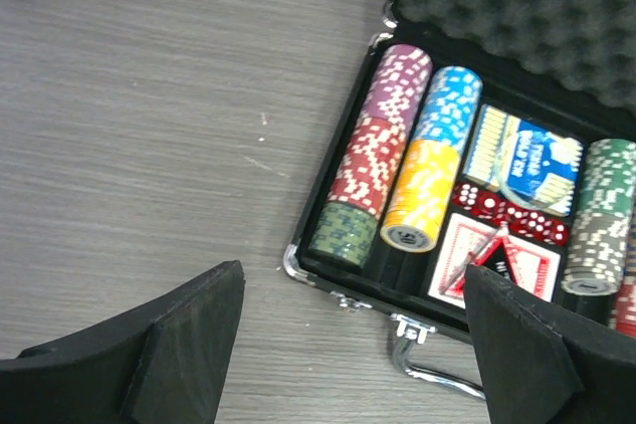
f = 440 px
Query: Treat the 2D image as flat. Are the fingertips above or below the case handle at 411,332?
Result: above
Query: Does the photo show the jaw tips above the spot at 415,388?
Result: yes
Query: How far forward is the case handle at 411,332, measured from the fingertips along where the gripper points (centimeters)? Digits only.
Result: 4.7
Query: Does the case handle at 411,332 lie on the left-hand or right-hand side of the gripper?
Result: right
